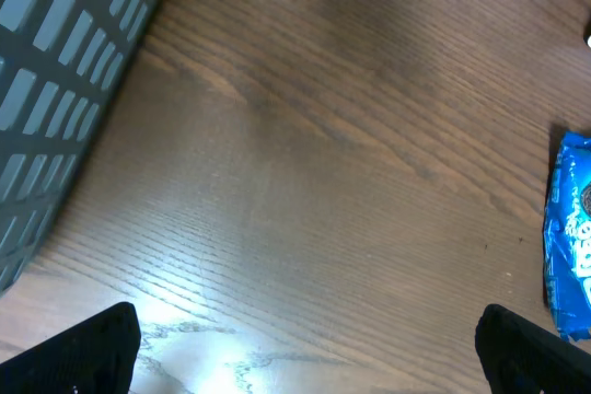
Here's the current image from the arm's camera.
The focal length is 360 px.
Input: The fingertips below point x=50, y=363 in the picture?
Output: No
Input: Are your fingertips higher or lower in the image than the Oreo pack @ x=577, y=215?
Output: Lower
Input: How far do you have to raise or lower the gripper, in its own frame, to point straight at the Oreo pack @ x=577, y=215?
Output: Down: 89 millimetres
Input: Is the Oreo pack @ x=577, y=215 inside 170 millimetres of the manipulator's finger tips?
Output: No
